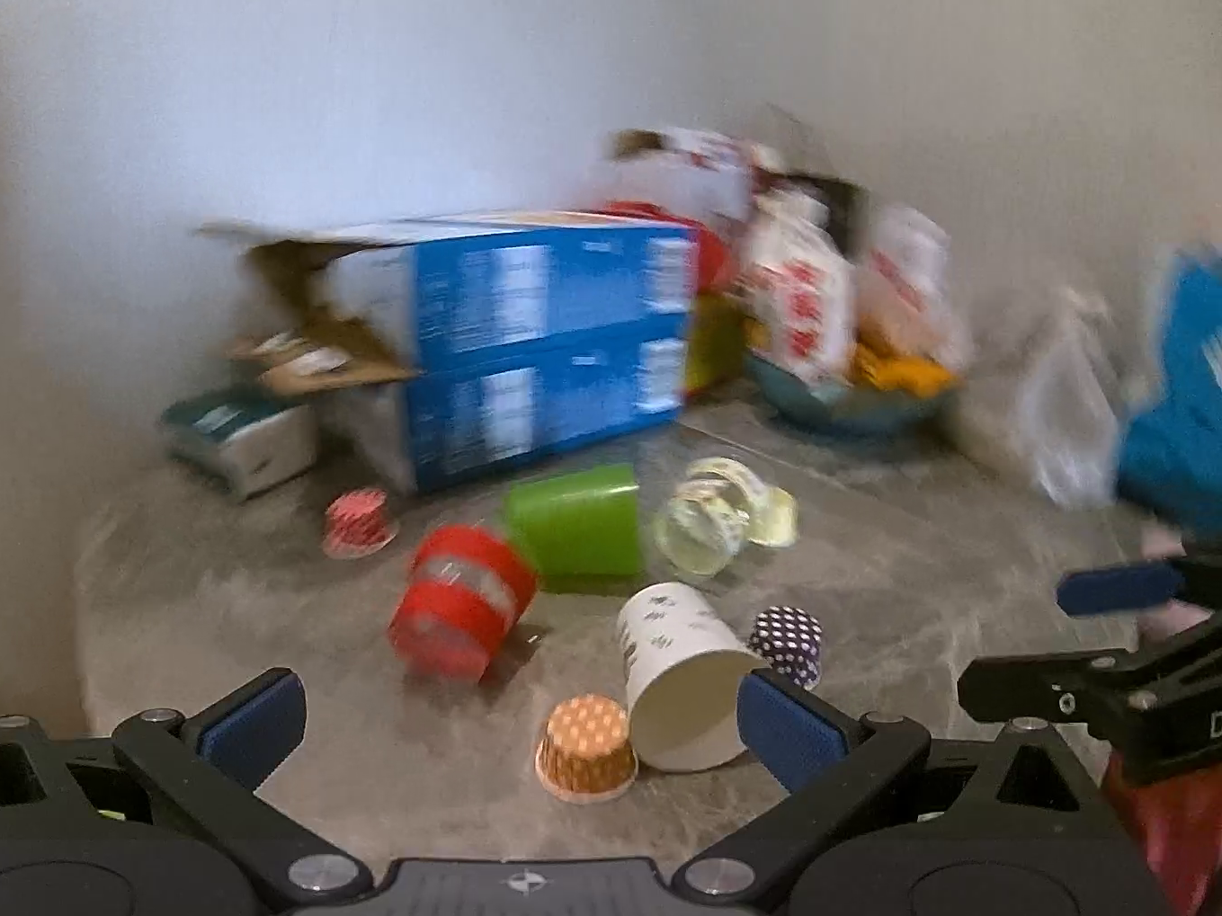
Using a heat-style depth colormap where near is light and far is dark, would the green plastic cup at (576, 526) or the white paper cup at (687, 663) be the darker patch? Answer the white paper cup at (687, 663) or the green plastic cup at (576, 526). The green plastic cup
If both were identical tools, which would look larger to this wrist camera, the white paper cup at (687, 663) or the green plastic cup at (576, 526)? The white paper cup
